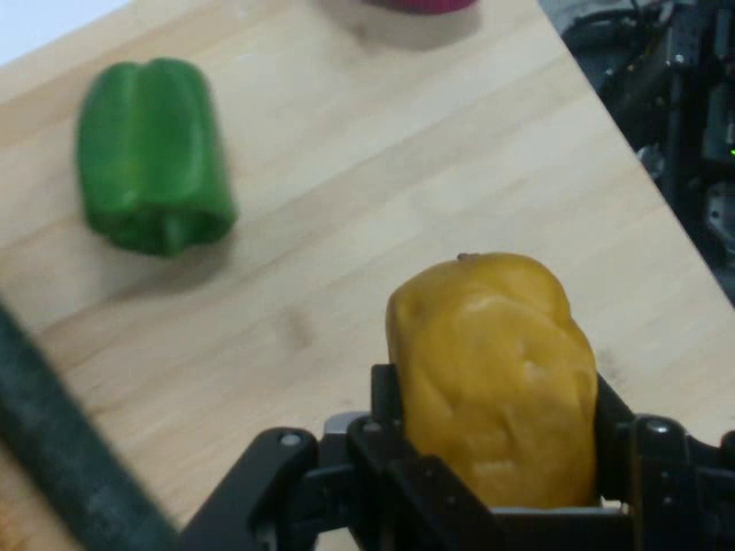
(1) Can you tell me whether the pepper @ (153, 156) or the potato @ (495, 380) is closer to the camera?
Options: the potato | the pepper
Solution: the potato
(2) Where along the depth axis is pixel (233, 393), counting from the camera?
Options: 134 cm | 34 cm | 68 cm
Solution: 34 cm
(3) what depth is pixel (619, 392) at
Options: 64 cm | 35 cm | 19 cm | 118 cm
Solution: 35 cm
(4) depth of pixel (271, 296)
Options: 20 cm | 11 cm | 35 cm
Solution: 35 cm
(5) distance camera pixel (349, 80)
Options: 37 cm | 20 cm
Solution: 37 cm
